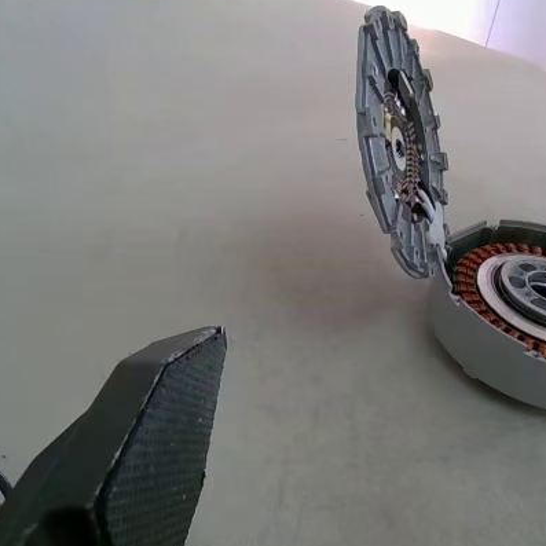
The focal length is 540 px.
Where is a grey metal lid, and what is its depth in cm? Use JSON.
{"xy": [396, 120], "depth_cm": 19.2}
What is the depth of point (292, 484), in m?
0.16
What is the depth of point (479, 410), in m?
0.20
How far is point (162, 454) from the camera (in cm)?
7.1
